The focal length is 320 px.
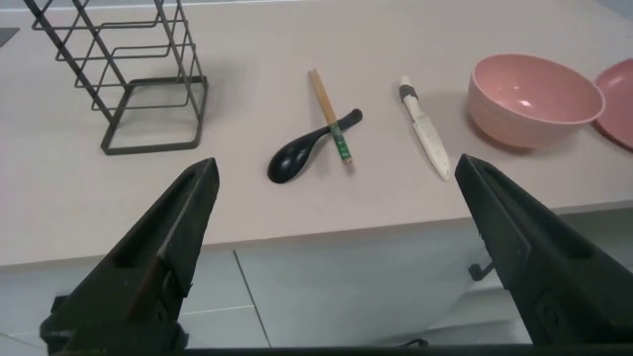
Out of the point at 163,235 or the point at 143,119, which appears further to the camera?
the point at 143,119

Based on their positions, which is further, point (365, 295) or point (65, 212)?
point (365, 295)

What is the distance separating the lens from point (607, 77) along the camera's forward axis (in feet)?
1.685

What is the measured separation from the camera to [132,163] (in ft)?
1.289

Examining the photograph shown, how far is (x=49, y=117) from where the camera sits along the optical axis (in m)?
0.453

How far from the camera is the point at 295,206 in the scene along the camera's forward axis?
0.353 m

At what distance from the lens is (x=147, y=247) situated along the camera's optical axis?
8.4 centimetres

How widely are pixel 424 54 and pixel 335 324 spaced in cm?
56.3

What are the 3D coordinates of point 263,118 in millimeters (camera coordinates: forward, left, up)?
(453, 73, 90)

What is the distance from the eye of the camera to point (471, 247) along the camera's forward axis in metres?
0.454

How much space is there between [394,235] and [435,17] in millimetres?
564

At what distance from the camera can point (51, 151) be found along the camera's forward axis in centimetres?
40.8

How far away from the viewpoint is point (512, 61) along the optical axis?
445 millimetres

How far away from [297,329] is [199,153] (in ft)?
1.452

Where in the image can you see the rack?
[125, 68]

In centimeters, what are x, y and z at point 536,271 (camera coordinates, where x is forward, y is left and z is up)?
(8.2, -5.6, -2.3)

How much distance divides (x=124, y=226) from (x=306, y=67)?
0.370 meters

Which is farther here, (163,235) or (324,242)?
(324,242)

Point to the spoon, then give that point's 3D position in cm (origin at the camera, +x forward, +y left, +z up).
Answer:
(290, 160), at (36.8, 2.9, 2.5)
